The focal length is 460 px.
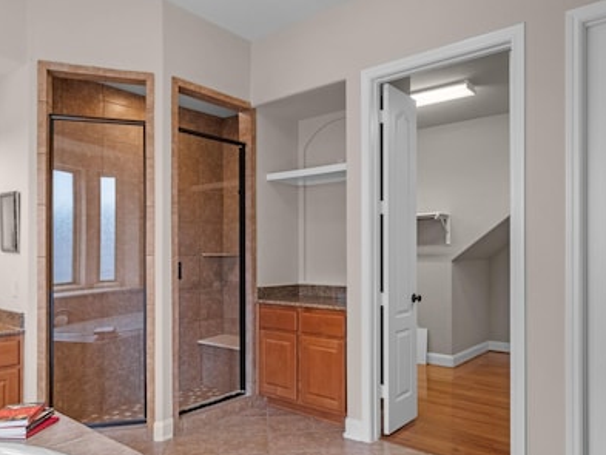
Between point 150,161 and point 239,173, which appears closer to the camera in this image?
point 150,161

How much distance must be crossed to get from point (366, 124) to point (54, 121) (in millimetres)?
2003

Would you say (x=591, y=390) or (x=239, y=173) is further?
(x=239, y=173)

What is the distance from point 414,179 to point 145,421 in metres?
2.47

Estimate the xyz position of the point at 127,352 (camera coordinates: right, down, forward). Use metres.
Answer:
(-1.23, 0.88, 3.26)

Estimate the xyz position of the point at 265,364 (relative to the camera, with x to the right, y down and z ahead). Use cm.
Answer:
(-29, 109, 362)

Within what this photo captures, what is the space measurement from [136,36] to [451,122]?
318cm

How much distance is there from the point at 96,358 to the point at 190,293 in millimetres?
803

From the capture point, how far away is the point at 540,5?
7.67 ft

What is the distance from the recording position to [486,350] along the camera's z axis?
5.33m

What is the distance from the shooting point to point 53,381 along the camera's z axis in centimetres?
297

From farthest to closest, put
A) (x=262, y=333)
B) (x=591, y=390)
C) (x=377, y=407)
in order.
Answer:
(x=262, y=333) → (x=377, y=407) → (x=591, y=390)

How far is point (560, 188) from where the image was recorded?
223cm

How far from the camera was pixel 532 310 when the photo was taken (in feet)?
7.51

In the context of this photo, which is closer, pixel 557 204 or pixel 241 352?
pixel 557 204

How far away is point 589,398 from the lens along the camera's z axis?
2.16 meters

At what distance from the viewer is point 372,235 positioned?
2.96m

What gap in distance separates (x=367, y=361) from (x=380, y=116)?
5.19 ft

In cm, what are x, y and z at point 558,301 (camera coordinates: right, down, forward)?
(125, 36, 221)

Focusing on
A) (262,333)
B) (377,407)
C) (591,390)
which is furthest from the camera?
(262,333)

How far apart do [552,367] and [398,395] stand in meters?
1.11

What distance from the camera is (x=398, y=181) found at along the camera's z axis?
3109 mm

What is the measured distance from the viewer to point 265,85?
3665mm
